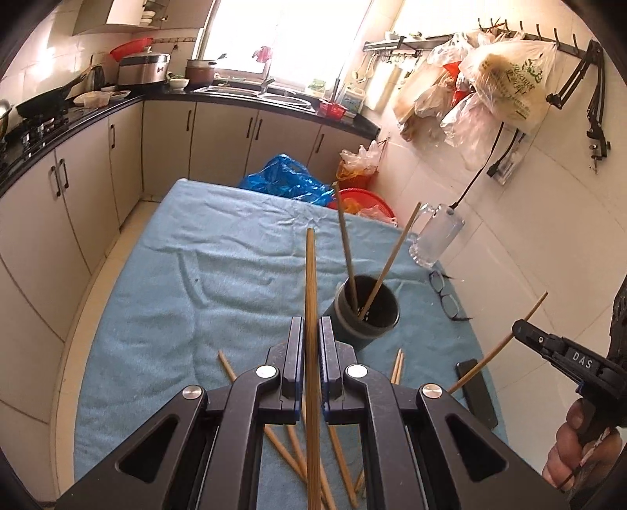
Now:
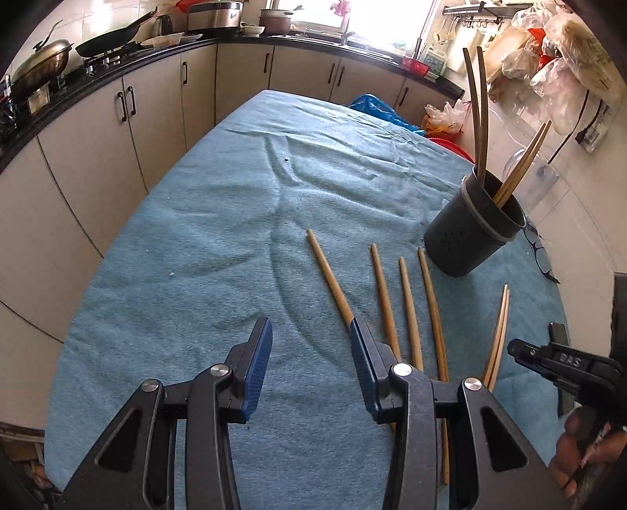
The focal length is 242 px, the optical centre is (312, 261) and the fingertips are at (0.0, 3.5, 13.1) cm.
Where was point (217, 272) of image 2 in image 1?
[163, 392]
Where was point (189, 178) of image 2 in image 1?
[126, 309]
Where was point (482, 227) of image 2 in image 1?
[350, 333]
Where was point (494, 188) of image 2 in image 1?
[368, 290]
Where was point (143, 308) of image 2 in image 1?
[123, 421]
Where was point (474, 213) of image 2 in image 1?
[343, 323]
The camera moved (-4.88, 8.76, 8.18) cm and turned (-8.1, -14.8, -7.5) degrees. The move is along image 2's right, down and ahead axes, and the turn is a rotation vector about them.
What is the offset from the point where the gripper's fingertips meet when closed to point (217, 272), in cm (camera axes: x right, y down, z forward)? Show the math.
Match in image 1: (163, 392)
Lens distortion: too large to triangulate
Depth ≈ 18.1 cm
Right of the camera ≈ -7.5 cm
Down from the camera ≈ 0.9 cm
From the fingertips = (right, down, depth) - fingertips = (-7.5, 0.9, 18.1) - (0.0, 3.5, 13.1) = (-7.5, -2.6, 5.0) cm
Would closing now pinch that exact spot? no
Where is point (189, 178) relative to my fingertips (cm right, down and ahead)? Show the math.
Match in image 1: (126, 309)
Lens distortion: too large to triangulate
Depth ≈ 23.1 cm
Right of the camera ≈ -13.6 cm
Down from the camera ≈ -9.2 cm
From the fingertips = (right, down, depth) - fingertips = (-13.6, -9.2, 23.1) - (0.0, 3.5, 13.1) = (-13.6, -12.7, 10.0) cm
Would closing now pinch that exact spot? no
